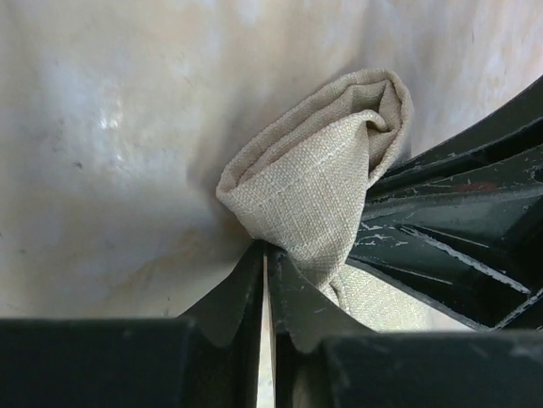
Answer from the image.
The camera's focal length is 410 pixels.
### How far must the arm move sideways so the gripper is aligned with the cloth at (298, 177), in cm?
right: 1.0cm

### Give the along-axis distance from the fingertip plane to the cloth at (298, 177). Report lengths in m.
~0.005m

